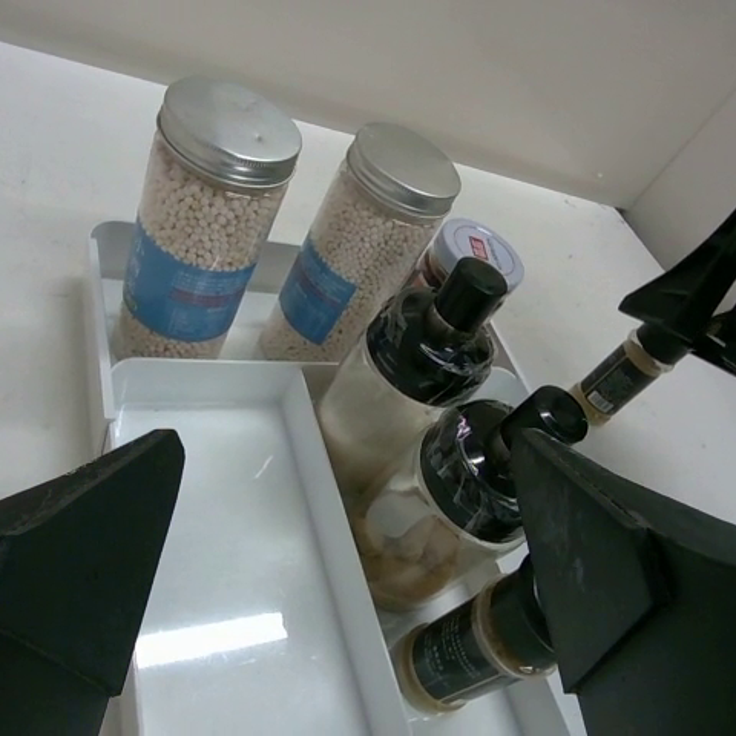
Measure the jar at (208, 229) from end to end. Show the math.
True size: about 13.2 cm
Edge pixels: (182, 357), (238, 86)
Size in pixels = sqrt((238 - 182)^2 + (357 - 86)^2) = 277 px
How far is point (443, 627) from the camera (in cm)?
26.1
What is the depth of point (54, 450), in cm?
28.3
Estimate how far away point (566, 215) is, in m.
0.739
